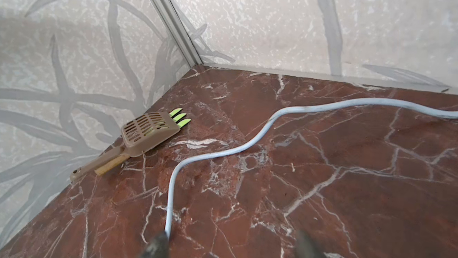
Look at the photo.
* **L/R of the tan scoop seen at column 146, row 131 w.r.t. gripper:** Left
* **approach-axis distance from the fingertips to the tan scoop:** 296 millimeters
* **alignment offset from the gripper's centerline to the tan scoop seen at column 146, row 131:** Left 154 millimeters, down 136 millimeters
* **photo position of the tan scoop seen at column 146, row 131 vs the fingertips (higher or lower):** Higher
